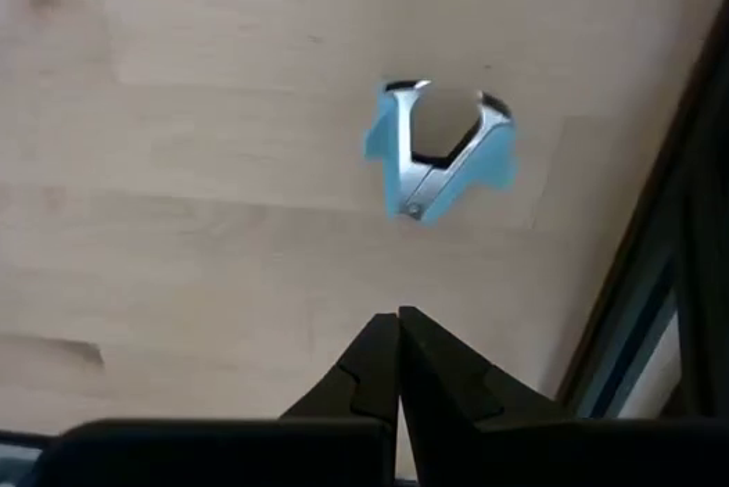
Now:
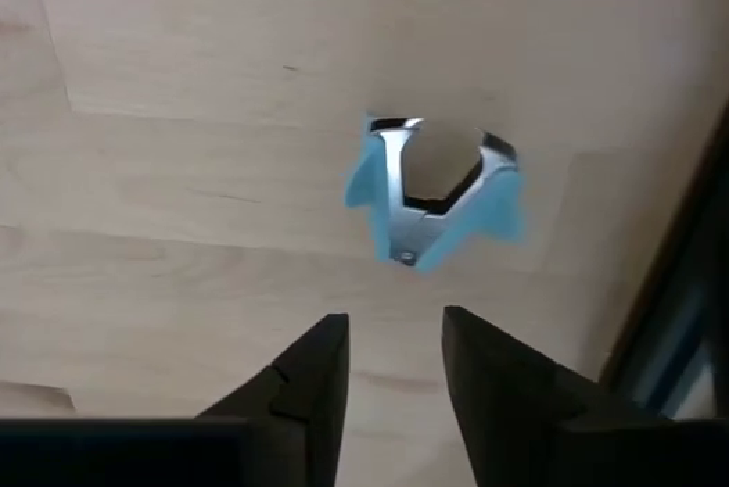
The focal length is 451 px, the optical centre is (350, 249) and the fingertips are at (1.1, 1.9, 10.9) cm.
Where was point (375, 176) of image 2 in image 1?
[388, 133]
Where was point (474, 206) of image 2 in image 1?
[473, 159]
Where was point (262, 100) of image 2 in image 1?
[289, 68]
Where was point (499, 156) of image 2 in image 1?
[496, 113]
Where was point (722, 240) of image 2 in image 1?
[685, 195]
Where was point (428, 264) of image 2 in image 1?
[433, 217]
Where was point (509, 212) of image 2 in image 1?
[503, 164]
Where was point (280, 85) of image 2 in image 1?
[306, 54]
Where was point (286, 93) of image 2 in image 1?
[310, 61]
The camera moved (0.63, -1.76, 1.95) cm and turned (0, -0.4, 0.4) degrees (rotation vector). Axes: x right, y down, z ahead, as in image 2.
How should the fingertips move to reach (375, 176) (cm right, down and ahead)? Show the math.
In image 1: (388, 133)
Lens distortion: small
Corrected for the turn = (388, 133) rotated by (0, 0.4, -0.4) degrees = (390, 133)
Parallax in y = 133 - 176 = -43 px
Pixels from centre = 133 - 249 = -116 px
Depth = (focal length · move down - pixels from centre · move ahead) / parallax = (451 · (-1.76) - (-116) · 1.95) / (-43) = (-793.76 - (-226.2)) / (-43) = -567.56 / (-43) = 13.2 cm
Right of the camera = (x - centre x) · depth / focal length = (375 - 350) · 13.2 / 451 = 0.7 cm
Down from the camera = (y - centre y) · depth / focal length = (176 - 249) · 13.2 / 451 = -2.1 cm
From the fingertips = (right, down, depth) - fingertips = (0.7, -2.1, 13.2) - (1.1, 1.9, 10.9) = (-0.4, -4.0, 2.3) cm
Would closing now pinch that exact spot? no
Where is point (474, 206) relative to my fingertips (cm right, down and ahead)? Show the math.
In image 1: (473, 159)
Lens distortion: small
Corrected for the turn = (473, 159) rotated by (0, 0.4, -0.4) degrees = (476, 158)
Parallax in y = 158 - 206 = -48 px
Pixels from centre = 158 - 249 = -91 px
Depth = (focal length · move down - pixels from centre · move ahead) / parallax = (451 · (-1.76) - (-91) · 1.95) / (-48) = (-793.76 - (-177.45)) / (-48) = -616.31 / (-48) = 12.8 cm
Right of the camera = (x - centre x) · depth / focal length = (474 - 350) · 12.8 / 451 = 3.5 cm
Down from the camera = (y - centre y) · depth / focal length = (206 - 249) · 12.8 / 451 = -1.2 cm
From the fingertips = (right, down, depth) - fingertips = (3.5, -1.2, 12.8) - (1.1, 1.9, 10.9) = (2.4, -3.1, 1.9) cm
Would closing now pinch that exact spot? no
